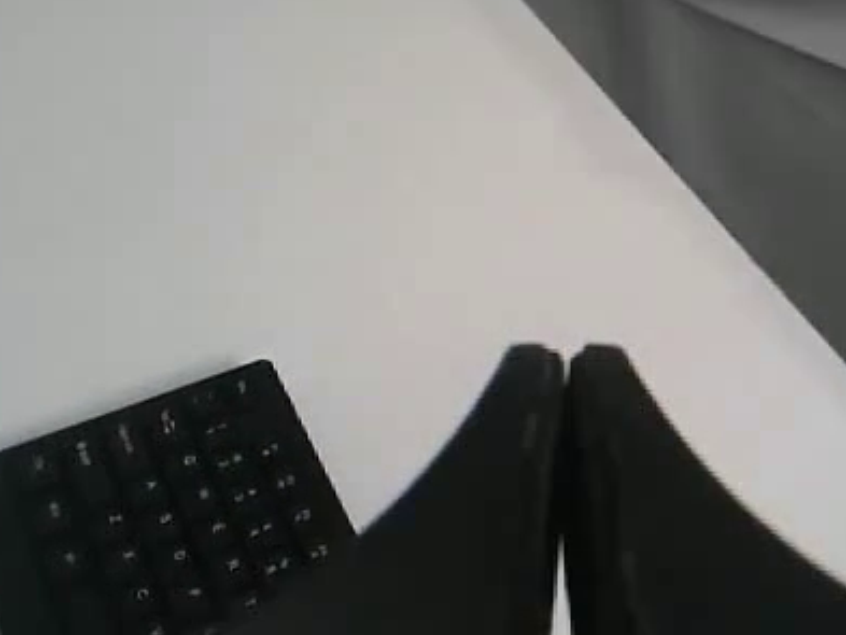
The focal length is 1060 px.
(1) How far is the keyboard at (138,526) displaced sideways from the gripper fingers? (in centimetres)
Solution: That's 18.3cm to the left.
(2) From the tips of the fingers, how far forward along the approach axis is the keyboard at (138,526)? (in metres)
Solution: Something like 0.296m.
